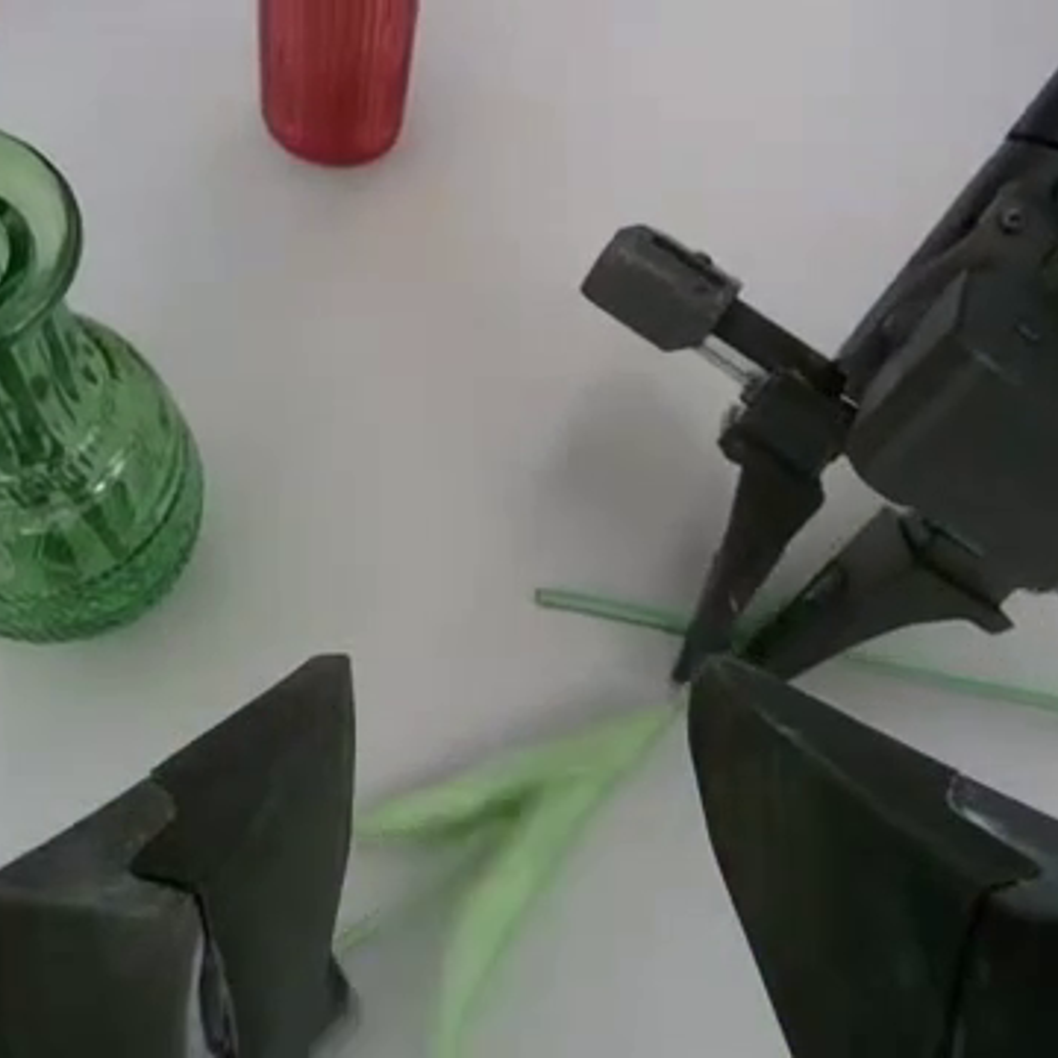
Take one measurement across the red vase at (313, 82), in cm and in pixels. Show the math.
True size: about 4.8 cm
Edge pixels: (263, 82), (407, 82)
Apparent size = 407 - 263 = 144 px
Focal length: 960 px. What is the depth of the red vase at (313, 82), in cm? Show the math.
Depth = focal length * true size / apparent size = 960 * 4.8 / 144 = 32.0 cm
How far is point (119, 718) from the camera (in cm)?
25.6
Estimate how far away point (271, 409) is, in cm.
30.0
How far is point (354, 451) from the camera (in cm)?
29.9
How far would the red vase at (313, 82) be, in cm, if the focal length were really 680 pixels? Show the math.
Depth = focal length * true size / apparent size = 680 * 4.8 / 144 = 22.7 cm
